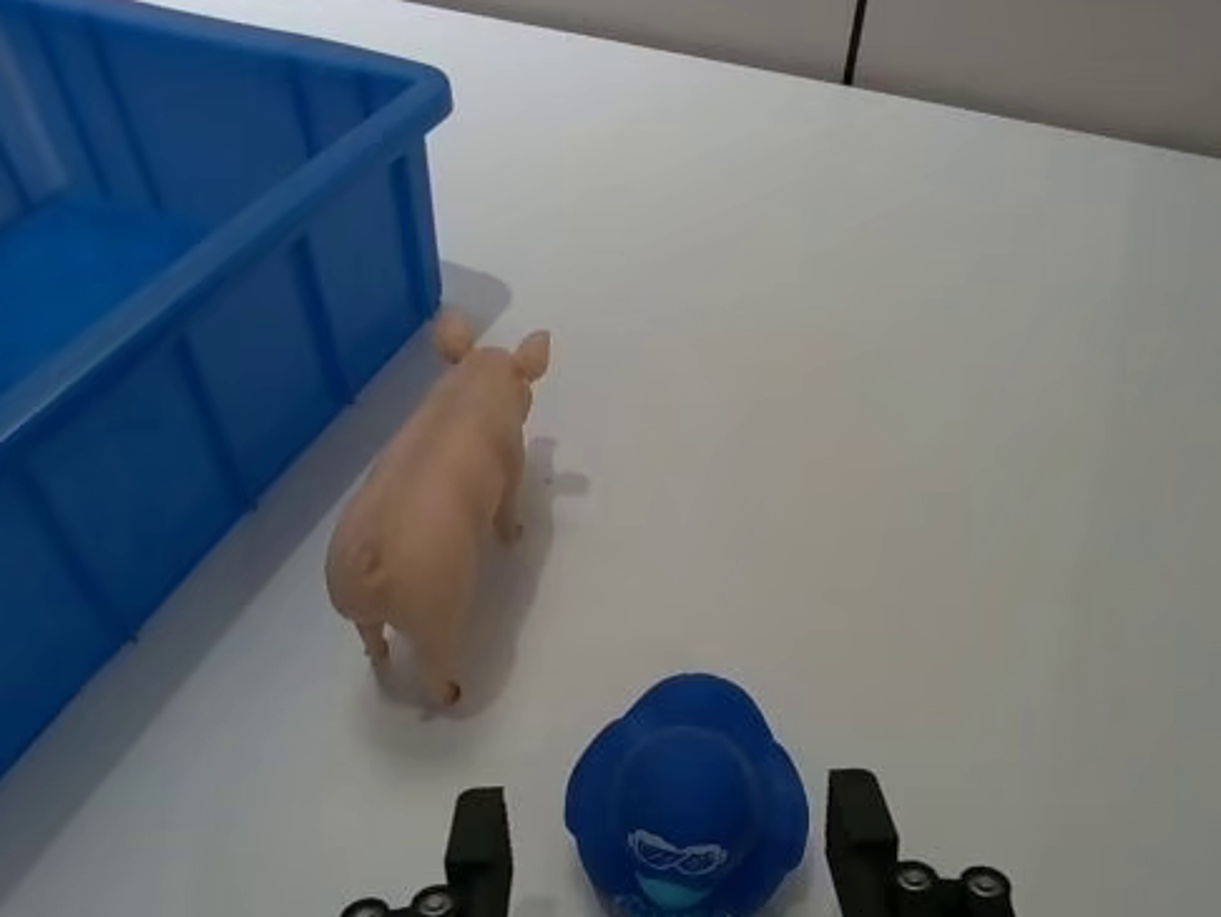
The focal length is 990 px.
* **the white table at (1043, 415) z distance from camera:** 29.9 cm
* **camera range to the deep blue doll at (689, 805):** 16.2 cm
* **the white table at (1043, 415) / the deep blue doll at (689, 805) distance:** 19.8 cm
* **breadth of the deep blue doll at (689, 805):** 4.3 cm
